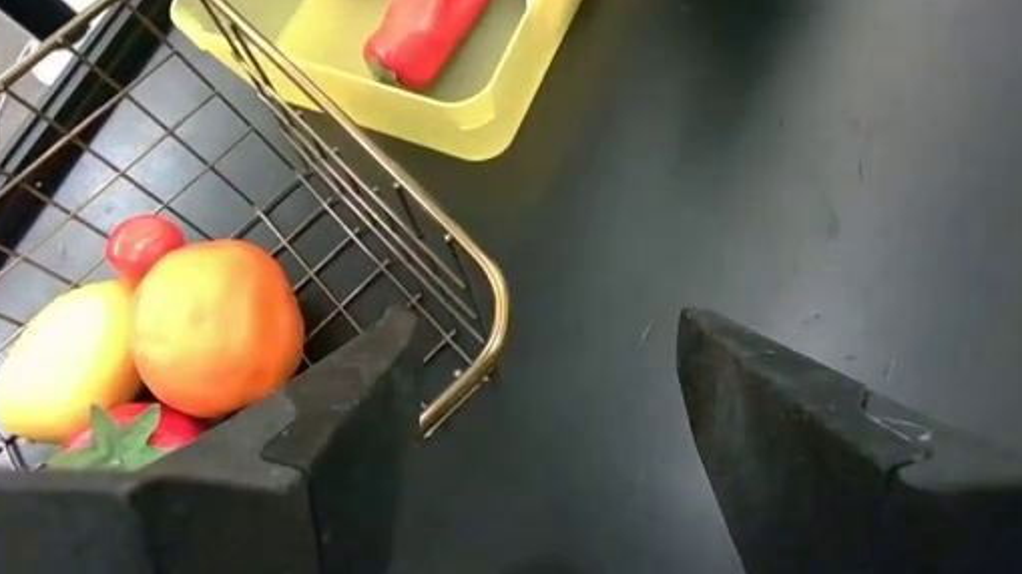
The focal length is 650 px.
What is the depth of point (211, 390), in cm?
26.0
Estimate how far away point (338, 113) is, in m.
0.212
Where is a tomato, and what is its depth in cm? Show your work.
Position in the image: (147, 235)
Endpoints: (115, 265), (168, 219)
Size in the image = √((168 - 115)² + (265 - 219)²) = 70 px
Real size ≈ 3.0 cm
Distance from the camera = focal length × real size / size in the image = 650 × 3.0 / 70 = 27.9 cm
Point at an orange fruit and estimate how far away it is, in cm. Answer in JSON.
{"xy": [217, 332], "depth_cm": 25.8}
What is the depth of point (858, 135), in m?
0.305
